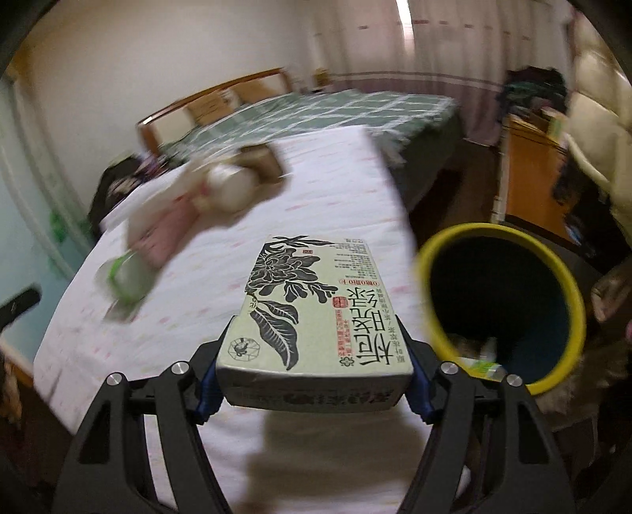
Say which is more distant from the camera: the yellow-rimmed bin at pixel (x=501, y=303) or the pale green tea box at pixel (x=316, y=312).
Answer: The yellow-rimmed bin, by depth.
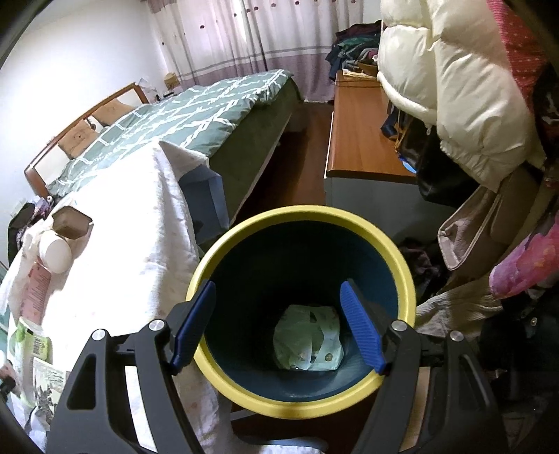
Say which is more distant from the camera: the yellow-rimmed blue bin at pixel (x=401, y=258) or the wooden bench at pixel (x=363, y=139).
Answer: The wooden bench, by depth.
